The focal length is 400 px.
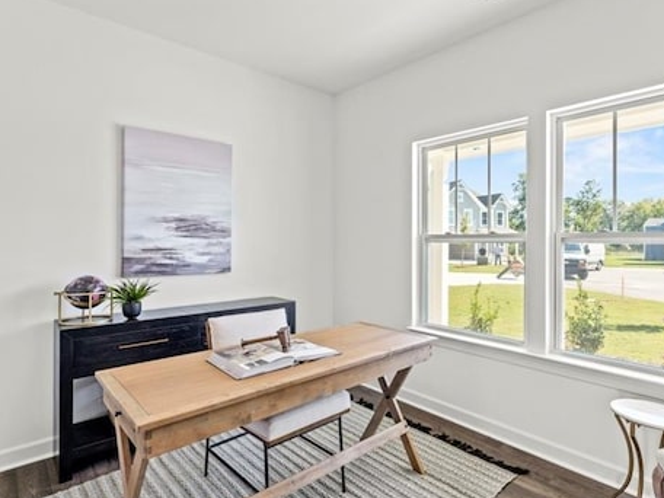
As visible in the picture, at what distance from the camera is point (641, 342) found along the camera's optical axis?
2.22m

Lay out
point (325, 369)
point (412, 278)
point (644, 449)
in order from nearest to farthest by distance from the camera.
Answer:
1. point (325, 369)
2. point (644, 449)
3. point (412, 278)

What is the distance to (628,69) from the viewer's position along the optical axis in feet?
7.07

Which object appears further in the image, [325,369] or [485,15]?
[485,15]

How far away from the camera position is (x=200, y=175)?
3112 mm

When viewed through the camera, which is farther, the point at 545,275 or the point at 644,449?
the point at 545,275

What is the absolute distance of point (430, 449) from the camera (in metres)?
2.54

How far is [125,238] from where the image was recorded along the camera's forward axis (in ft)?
9.11

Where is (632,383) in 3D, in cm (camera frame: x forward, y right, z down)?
(209, 160, 72)

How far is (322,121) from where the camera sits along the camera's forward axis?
13.1 ft

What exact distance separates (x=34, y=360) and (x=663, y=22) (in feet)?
13.0

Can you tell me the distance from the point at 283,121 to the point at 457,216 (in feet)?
5.87

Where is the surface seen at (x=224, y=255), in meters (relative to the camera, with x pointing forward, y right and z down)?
(3.26, -0.87, 0.06)

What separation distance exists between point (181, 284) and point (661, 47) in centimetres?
328

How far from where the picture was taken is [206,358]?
6.08ft

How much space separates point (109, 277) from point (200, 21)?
183 cm

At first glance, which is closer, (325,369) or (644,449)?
(325,369)

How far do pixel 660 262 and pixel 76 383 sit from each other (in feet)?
11.8

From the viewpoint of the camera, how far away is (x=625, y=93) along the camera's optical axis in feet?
7.13

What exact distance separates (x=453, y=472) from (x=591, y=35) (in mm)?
2629

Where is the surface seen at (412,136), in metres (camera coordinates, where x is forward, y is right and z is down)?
(3.32, 0.67, -0.93)

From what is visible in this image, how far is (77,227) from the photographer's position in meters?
2.61

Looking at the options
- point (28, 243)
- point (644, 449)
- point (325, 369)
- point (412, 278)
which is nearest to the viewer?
point (325, 369)
